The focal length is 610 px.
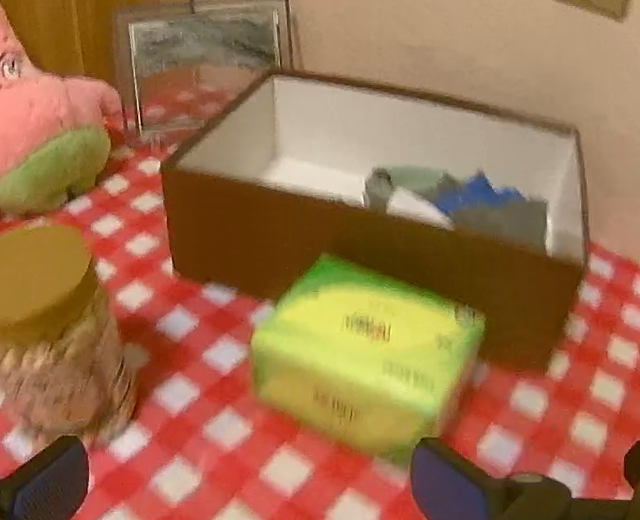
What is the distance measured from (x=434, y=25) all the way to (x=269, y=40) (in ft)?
0.690

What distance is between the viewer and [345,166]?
705 millimetres

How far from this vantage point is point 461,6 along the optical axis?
2.023ft

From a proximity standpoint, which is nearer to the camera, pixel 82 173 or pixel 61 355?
pixel 61 355

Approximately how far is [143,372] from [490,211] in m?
0.333

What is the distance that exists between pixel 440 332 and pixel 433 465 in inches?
10.57

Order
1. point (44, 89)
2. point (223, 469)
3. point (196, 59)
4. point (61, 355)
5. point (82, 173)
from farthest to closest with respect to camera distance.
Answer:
1. point (196, 59)
2. point (82, 173)
3. point (44, 89)
4. point (223, 469)
5. point (61, 355)

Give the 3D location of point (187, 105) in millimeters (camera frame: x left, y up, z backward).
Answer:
(162, 195, -739)

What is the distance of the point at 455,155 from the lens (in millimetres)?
650

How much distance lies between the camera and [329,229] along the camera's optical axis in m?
0.459

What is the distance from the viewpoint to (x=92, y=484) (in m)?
0.377

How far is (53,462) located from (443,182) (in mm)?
510

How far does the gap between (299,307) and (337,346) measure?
4.3 cm

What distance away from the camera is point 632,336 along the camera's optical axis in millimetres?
517

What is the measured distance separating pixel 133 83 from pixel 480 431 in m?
0.557

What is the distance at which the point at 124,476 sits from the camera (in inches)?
15.14

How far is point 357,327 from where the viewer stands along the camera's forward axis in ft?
1.286

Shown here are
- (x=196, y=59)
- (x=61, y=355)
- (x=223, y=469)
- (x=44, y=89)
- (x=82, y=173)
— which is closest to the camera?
(x=61, y=355)

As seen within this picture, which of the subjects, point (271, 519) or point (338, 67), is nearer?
point (271, 519)

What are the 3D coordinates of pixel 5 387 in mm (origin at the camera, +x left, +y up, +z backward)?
(199, -80, -347)

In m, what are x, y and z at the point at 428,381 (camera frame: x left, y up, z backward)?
(-0.065, -0.071, -0.358)

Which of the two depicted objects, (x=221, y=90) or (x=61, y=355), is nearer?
(x=61, y=355)

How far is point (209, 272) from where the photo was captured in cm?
53.5
